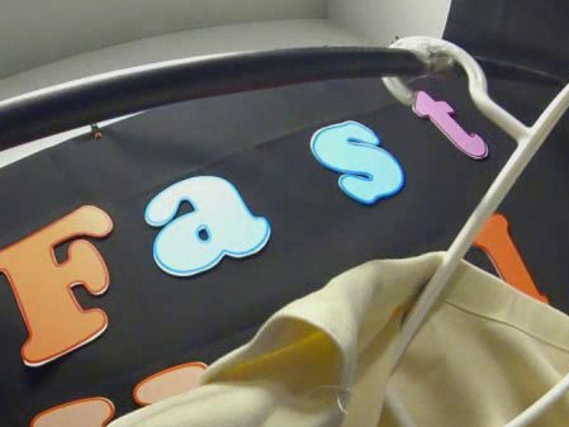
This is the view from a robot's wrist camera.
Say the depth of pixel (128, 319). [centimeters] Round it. 65 cm, roughly.
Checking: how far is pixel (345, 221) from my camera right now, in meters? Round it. Looks like 0.80 m.
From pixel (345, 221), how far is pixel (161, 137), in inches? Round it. I'd say 18 in.
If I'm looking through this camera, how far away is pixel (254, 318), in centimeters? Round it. That's 67 cm.
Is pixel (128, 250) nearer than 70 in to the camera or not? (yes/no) Yes.
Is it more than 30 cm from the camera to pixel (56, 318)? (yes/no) Yes.
